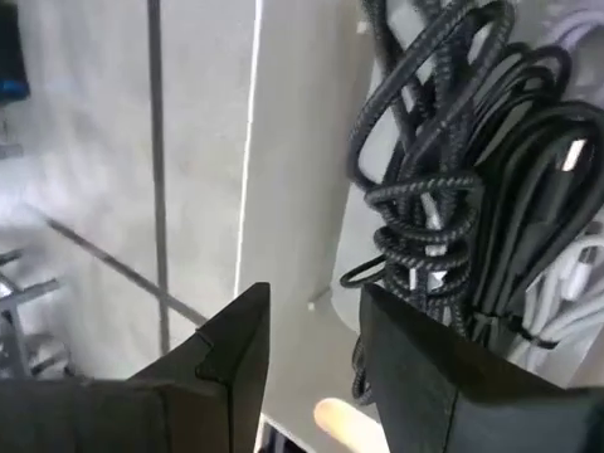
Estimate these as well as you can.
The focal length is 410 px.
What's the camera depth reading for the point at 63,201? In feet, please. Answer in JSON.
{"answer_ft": 6.6}

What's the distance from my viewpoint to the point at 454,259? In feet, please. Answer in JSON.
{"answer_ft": 0.5}

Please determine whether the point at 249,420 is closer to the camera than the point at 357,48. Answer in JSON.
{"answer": true}

